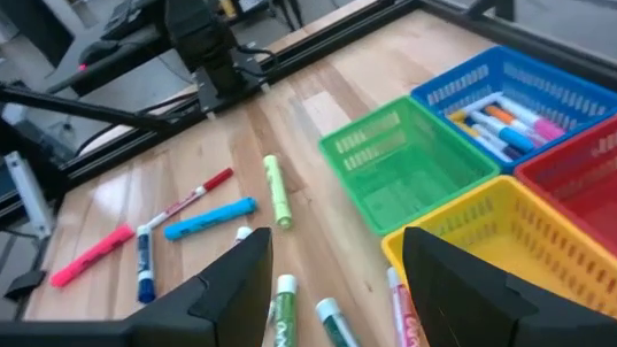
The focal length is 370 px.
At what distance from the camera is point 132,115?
2.076 feet

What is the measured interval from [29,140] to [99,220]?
0.658ft

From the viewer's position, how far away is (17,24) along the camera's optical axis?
138.02 inches

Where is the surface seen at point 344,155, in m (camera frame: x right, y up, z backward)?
(0.040, 0.020, -0.422)

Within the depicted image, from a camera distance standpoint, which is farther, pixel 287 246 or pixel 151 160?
pixel 151 160

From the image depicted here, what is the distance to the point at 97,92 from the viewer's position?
101.4 cm

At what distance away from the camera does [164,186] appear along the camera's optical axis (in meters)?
0.56

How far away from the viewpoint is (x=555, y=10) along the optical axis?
200.4 cm

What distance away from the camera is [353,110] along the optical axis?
20.49 inches

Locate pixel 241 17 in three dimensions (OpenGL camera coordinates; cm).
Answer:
(-61.2, 142.4, -340.2)

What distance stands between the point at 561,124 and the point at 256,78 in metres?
0.46

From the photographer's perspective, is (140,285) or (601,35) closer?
(140,285)

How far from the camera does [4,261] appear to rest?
219.0cm

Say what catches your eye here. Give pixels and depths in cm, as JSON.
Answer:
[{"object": "blue basket", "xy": [503, 122], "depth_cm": 38.7}]

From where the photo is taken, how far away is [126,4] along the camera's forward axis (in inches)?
46.40

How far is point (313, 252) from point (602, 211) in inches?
9.70

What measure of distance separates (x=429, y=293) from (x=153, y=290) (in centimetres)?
38.9
